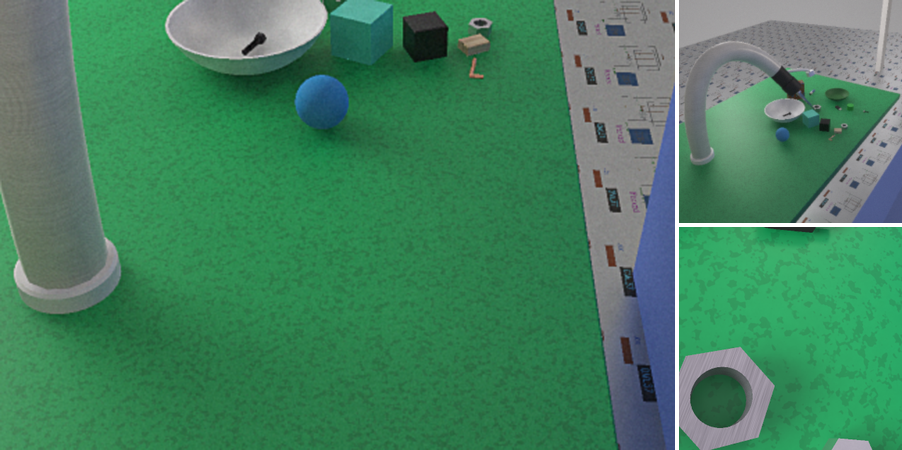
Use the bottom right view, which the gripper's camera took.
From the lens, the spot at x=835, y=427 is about 186 millimetres away.
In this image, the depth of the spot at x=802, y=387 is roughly 187 millimetres.
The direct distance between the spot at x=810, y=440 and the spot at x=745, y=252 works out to 100 millimetres.
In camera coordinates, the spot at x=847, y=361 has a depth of 196 millimetres.
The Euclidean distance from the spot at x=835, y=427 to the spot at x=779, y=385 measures 35 millimetres.
